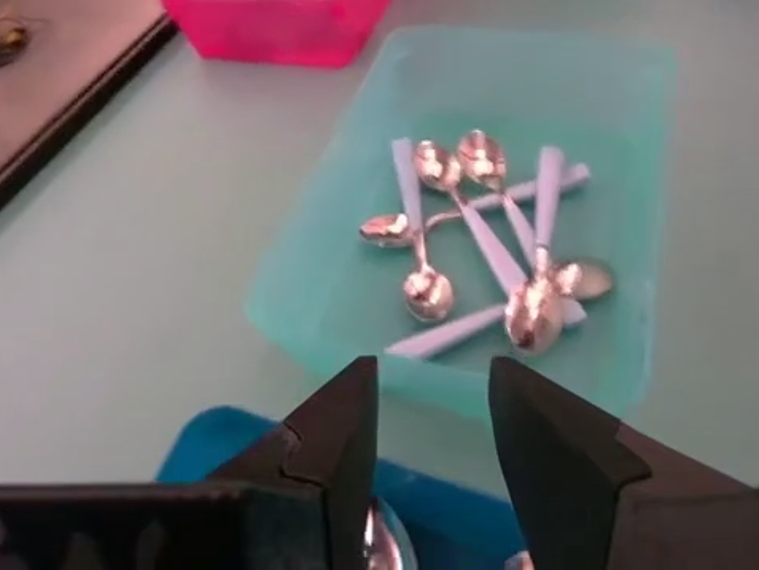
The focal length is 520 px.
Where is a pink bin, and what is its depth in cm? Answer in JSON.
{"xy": [311, 31], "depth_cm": 43.4}
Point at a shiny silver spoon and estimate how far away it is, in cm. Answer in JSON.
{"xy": [533, 316], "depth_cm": 28.3}
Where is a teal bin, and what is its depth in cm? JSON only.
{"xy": [572, 91], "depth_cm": 36.2}
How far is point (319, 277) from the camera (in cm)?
33.4
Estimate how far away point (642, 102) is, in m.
0.347
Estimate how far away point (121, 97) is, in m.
0.482
